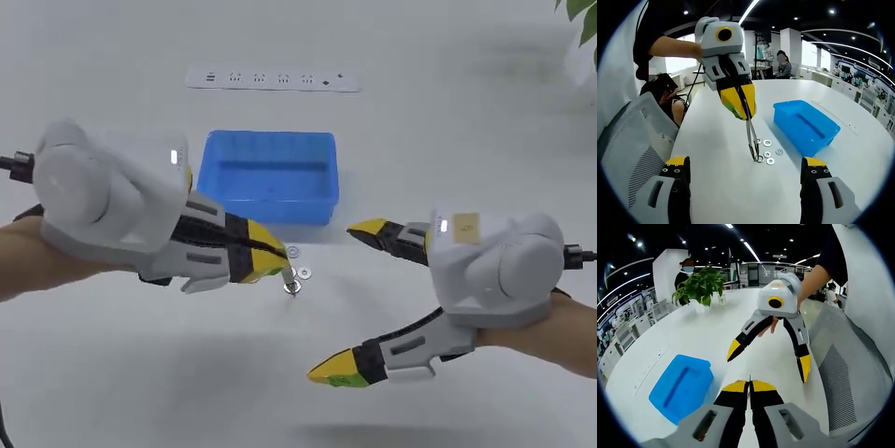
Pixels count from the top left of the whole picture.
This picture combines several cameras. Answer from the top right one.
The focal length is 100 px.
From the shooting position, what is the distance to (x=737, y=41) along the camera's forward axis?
0.136m

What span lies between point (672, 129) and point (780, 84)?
0.687m

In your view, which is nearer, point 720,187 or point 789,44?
point 720,187

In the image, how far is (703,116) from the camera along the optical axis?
312 millimetres

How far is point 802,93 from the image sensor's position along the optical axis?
1.647 feet

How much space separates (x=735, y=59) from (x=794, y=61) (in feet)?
14.557

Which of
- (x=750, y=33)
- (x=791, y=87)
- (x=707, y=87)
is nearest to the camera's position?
(x=791, y=87)

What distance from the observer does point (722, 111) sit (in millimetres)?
339

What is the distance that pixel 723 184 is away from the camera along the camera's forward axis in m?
0.131

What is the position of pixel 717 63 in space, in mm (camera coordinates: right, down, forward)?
(-47, -82, 142)

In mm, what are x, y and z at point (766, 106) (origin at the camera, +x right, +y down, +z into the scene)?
(74, -29, 363)

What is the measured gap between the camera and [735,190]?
0.399 feet

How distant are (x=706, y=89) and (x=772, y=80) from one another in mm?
510

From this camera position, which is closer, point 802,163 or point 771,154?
point 802,163

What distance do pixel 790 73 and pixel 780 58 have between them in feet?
1.411

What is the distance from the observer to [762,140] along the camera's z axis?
0.716 feet

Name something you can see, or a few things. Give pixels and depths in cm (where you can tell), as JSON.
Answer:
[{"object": "tweezers", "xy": [749, 132]}, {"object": "blue container", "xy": [807, 124], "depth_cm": 25.5}, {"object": "mesh chair", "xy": [634, 135]}]

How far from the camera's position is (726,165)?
0.542 ft
